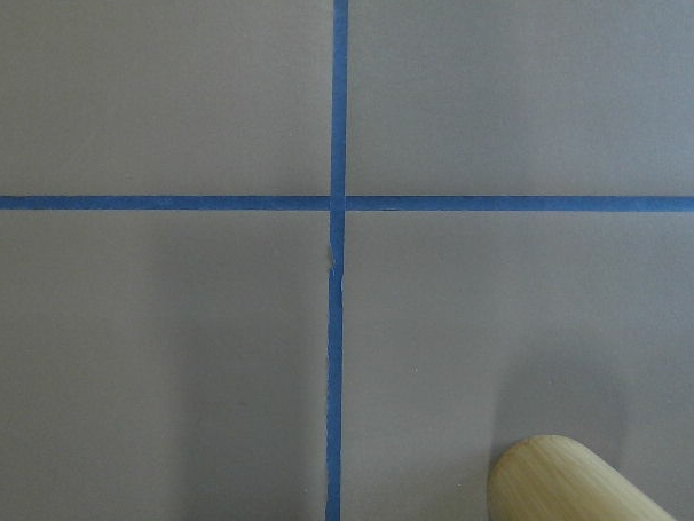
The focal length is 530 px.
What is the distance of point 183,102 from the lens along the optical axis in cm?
36.9

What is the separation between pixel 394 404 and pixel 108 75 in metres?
0.304

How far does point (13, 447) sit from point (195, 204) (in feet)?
0.697

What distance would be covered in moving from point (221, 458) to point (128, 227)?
172 mm

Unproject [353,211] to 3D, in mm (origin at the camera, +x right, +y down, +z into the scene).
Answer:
(4, -34, 363)

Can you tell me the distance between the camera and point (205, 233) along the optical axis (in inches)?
14.42

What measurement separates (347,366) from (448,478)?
100 mm

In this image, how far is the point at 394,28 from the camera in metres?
0.365

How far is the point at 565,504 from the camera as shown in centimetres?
25.9

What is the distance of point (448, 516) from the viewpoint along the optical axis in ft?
1.161

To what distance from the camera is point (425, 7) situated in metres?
0.364

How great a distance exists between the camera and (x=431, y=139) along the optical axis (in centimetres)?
36.2

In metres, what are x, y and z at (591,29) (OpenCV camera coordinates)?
(0.166, -0.157, 0.359)

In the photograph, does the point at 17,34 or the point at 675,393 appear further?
the point at 17,34

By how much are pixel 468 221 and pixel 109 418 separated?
28.2cm

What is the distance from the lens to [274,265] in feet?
1.194

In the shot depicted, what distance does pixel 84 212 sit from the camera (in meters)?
0.370

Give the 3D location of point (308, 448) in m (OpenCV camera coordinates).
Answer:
(-0.026, 0.128, 0.359)

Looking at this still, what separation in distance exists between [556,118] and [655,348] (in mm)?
167
